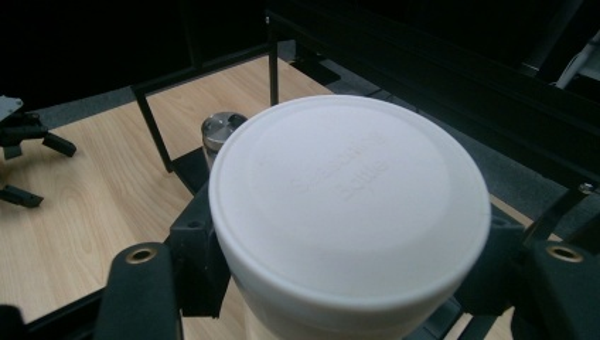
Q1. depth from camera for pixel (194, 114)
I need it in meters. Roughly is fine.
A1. 0.53 m

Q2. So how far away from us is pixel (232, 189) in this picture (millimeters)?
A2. 69 mm

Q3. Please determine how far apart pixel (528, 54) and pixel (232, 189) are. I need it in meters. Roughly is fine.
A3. 2.61 m

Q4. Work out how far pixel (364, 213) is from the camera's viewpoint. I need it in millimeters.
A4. 65 mm

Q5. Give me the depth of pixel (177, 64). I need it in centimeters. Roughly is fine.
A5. 161 cm

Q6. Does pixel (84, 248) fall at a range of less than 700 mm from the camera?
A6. yes

